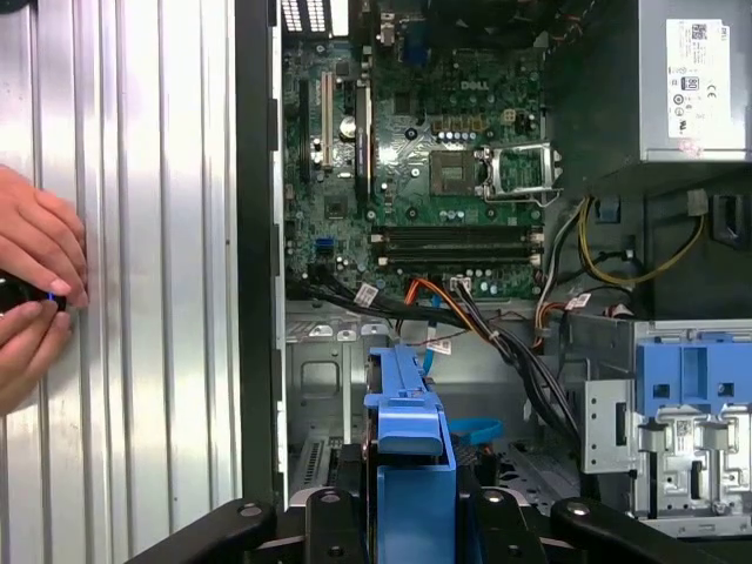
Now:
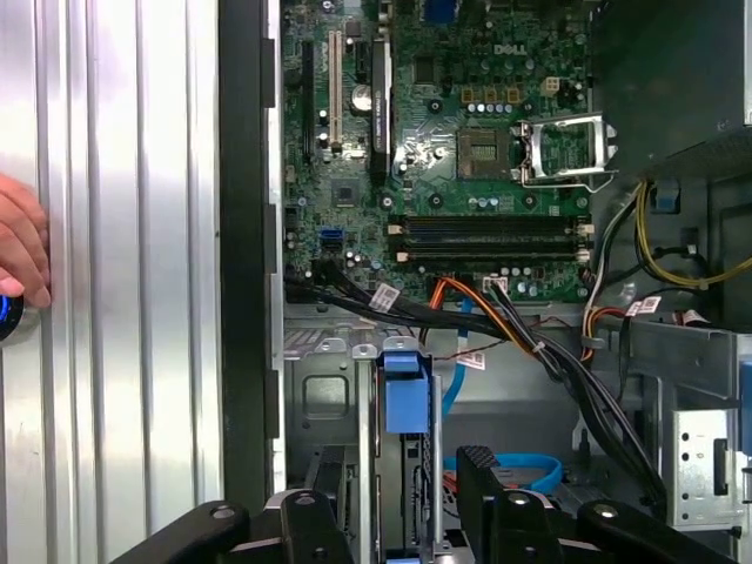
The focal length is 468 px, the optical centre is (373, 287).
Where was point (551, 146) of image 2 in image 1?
[510, 167]
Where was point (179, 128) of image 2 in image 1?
[195, 152]
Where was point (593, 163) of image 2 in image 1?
[543, 182]
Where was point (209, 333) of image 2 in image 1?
[221, 325]
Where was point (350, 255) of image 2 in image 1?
[340, 260]
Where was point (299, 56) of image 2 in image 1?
[296, 92]
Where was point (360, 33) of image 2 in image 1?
[347, 72]
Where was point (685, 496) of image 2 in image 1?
[594, 446]
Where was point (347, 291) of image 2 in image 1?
[336, 290]
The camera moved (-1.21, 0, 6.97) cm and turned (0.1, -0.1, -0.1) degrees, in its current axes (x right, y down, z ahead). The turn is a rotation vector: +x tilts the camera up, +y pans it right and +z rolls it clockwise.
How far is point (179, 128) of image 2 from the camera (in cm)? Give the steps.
Match in image 1: (195, 152)
Lens distortion: small
Corrected for the turn = (195, 152) rotated by (-0.1, 0.1, 0.1) degrees = (196, 153)
Shift in y = 153 - 128 = 25 px
Pixels from centre = 153 - 287 = -134 px
Depth = (focal length * move down - pixels from centre * move ahead) / shift = (468 * 0 - (-134) * 6.97) / 25 = (0 - (-933.98)) / 25 = 933.98 / 25 = 37.4 cm
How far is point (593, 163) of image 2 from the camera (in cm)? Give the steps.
Match in image 1: (543, 182)
Lens distortion: small
Corrected for the turn = (543, 182) rotated by (-0.1, 0.1, 0.1) degrees = (544, 183)
Shift in x = 544 - 593 = -49 px
Pixels from centre = 544 - 373 = 171 px
Depth = (focal length * move right - pixels from centre * move ahead) / shift = (468 * (-1.21) - 171 * 6.97) / (-49) = (-566.28 - 1191.87) / (-49) = -1758.15 / (-49) = 35.9 cm
